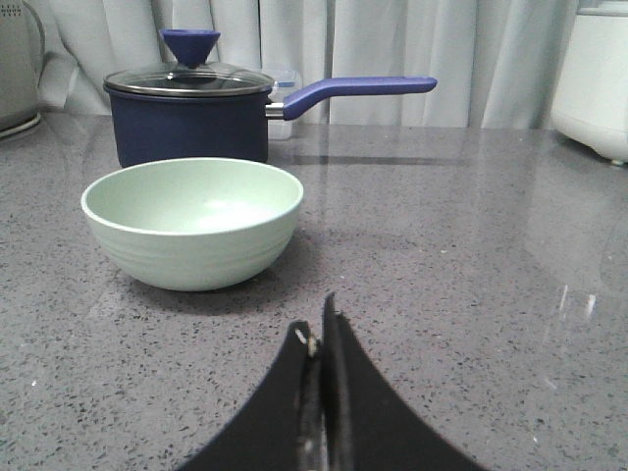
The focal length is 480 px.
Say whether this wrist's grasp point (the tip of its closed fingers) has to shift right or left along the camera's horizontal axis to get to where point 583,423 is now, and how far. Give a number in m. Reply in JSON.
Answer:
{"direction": "right", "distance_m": 0.116}

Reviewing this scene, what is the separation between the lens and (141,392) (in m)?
0.22

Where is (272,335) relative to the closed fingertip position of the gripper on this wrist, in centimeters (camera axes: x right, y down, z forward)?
(-2.4, 2.9, 14.7)

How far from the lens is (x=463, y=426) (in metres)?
0.21

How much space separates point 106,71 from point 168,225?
0.49 m

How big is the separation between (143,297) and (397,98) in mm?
561

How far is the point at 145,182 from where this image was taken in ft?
1.14

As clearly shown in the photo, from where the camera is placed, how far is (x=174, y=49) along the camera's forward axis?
1.550 feet

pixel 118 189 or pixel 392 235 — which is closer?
pixel 118 189

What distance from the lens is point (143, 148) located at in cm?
45.9

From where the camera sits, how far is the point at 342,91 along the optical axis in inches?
19.66

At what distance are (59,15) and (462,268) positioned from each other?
0.68 metres

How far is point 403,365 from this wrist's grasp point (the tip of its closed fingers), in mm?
140

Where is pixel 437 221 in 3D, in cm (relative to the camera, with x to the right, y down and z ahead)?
(10.8, -0.2, 41.5)

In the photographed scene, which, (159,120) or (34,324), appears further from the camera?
(159,120)

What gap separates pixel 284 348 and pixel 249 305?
0.20m

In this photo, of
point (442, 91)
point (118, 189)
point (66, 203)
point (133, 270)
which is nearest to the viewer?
point (133, 270)

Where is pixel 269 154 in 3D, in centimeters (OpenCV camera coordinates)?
(-5.1, -8.5, 59.2)

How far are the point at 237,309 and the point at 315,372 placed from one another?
20.1 cm

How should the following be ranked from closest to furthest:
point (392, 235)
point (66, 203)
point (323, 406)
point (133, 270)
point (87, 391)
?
point (323, 406) → point (87, 391) → point (133, 270) → point (392, 235) → point (66, 203)

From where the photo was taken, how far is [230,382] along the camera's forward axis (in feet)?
0.75

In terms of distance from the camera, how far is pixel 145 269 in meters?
0.26

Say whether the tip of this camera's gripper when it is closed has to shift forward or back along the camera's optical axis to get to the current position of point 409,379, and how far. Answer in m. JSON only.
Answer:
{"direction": "forward", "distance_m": 0.118}

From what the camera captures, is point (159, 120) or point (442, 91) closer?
point (159, 120)

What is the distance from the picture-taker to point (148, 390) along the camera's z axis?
22.4 cm

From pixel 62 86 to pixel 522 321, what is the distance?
75.8 cm

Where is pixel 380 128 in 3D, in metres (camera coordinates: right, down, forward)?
(0.106, -0.148, 0.743)
